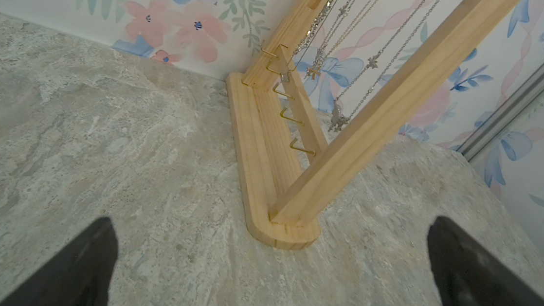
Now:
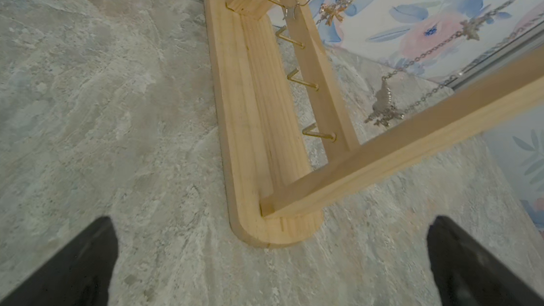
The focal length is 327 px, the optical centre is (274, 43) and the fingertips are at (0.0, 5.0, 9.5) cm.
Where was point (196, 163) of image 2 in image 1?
[221, 184]
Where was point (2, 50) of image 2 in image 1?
[102, 108]
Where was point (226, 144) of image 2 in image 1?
[243, 173]
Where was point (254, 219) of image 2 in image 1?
[264, 221]
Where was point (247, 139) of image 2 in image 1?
[258, 170]
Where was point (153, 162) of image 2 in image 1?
[192, 180]
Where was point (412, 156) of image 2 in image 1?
[363, 149]
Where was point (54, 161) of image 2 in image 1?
[132, 172]
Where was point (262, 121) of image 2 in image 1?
[270, 159]
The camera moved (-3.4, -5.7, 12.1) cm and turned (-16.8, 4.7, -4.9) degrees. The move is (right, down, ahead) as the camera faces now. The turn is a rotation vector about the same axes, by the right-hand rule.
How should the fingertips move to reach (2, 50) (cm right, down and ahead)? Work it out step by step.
Match in image 1: (102, 108)
Lens distortion: small
Corrected for the turn = (102, 108) rotated by (16.8, -4.7, 4.9) degrees = (67, -5)
Shift in x = 67 - 2 = 65 px
Pixels from centre = 67 - 274 = -207 px
Depth = (focal length × move right - pixels from centre × move ahead) / shift = (327 × (-3.4) - (-207) × 12.1) / 65 = (-1111.8 - (-2504.7)) / 65 = 1392.9 / 65 = 21.4 cm
Right of the camera = (x - centre x) × depth / focal length = (2 - 274) × 21.4 / 327 = -17.8 cm
Down from the camera = (y - centre y) × depth / focal length = (50 - 43) × 21.4 / 327 = 0.5 cm
From the fingertips = (right, down, depth) - fingertips = (-17.8, 0.5, 21.4) - (0.0, 5.0, 9.5) = (-17.8, -4.5, 11.9) cm
Between the fingers? no
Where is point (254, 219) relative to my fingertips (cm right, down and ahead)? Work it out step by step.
Match in image 1: (264, 221)
Lens distortion: small
Corrected for the turn = (264, 221) rotated by (16.8, -4.7, 4.9) degrees = (229, 110)
Shift in y = 110 - 219 = -109 px
Pixels from centre = 110 - 43 = 67 px
Depth = (focal length × move down - pixels from centre × move ahead) / shift = (327 × (-5.7) - 67 × 12.1) / (-109) = (-1863.9 - 810.7) / (-109) = -2674.6 / (-109) = 24.5 cm
Right of the camera ≈ -1.5 cm
Down from the camera ≈ 12.3 cm
From the fingertips = (right, down, depth) - fingertips = (-1.5, 12.3, 24.5) - (0.0, 5.0, 9.5) = (-1.5, 7.3, 15.0) cm
Between the fingers? no
